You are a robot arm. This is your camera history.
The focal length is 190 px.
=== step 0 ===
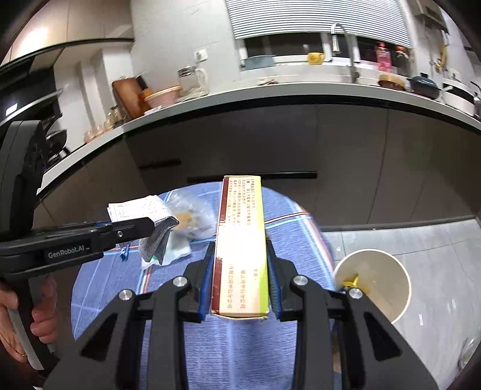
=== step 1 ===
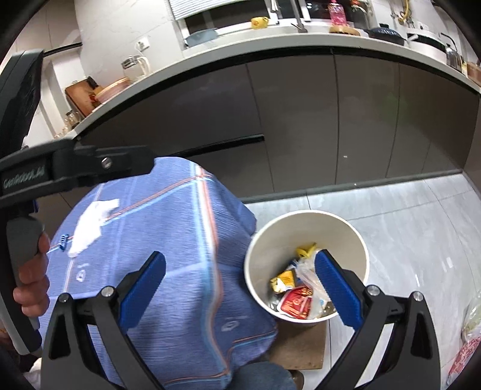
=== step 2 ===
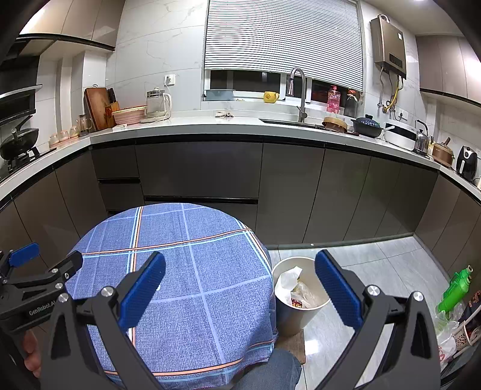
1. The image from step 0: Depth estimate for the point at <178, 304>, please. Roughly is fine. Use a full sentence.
The point at <178, 304> appears at a camera distance of 7 cm.
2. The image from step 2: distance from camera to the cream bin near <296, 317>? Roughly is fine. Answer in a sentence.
The camera's distance to the cream bin near <296, 317> comes out to 41 cm.
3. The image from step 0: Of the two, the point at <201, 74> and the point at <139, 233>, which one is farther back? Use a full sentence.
For the point at <201, 74> versus the point at <139, 233>, the deeper object is the point at <201, 74>.
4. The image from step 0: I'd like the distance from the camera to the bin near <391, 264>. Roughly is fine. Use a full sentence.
The photo places the bin near <391, 264> at a depth of 30 cm.
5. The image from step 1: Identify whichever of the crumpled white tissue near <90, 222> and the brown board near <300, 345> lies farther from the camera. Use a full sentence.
Between the crumpled white tissue near <90, 222> and the brown board near <300, 345>, the object deeper in the scene is the brown board.
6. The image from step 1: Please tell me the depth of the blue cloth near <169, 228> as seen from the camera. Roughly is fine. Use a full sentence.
The blue cloth near <169, 228> has a depth from the camera of 23 cm.
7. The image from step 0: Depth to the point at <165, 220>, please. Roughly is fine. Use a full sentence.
The camera sees the point at <165, 220> at a depth of 18 cm.
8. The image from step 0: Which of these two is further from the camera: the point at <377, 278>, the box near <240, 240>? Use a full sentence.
When the point at <377, 278> and the box near <240, 240> are compared by camera distance, the farther is the point at <377, 278>.
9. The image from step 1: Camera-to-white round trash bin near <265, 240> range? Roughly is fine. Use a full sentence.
The depth of the white round trash bin near <265, 240> is 32 cm.
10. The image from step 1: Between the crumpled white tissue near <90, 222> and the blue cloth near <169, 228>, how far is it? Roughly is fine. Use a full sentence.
The blue cloth near <169, 228> and the crumpled white tissue near <90, 222> are 22 cm apart.
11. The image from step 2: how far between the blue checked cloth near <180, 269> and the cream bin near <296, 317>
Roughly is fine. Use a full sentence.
Taking depth into account, the blue checked cloth near <180, 269> and the cream bin near <296, 317> are 33 cm apart.
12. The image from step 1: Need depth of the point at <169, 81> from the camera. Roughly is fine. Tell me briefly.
The scene depth at the point at <169, 81> is 58 cm.
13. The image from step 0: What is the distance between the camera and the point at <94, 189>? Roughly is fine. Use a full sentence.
The distance from the camera to the point at <94, 189> is 72 cm.
